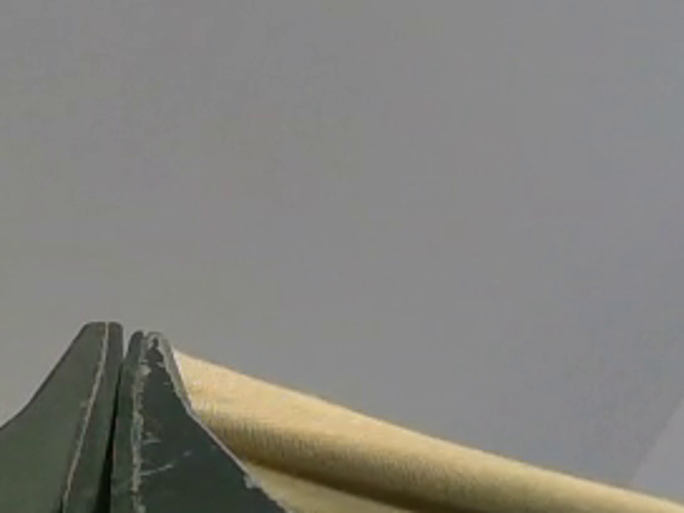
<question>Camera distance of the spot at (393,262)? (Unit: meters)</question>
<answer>around 0.838 m</answer>
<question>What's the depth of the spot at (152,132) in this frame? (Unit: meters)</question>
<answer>around 0.694 m</answer>
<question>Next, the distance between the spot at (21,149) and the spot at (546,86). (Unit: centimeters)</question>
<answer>around 42.2 cm</answer>
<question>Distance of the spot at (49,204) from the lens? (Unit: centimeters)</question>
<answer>around 68.8 cm</answer>
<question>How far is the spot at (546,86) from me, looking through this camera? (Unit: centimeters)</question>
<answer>around 81.9 cm</answer>
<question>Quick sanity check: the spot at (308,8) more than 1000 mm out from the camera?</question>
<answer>nope</answer>
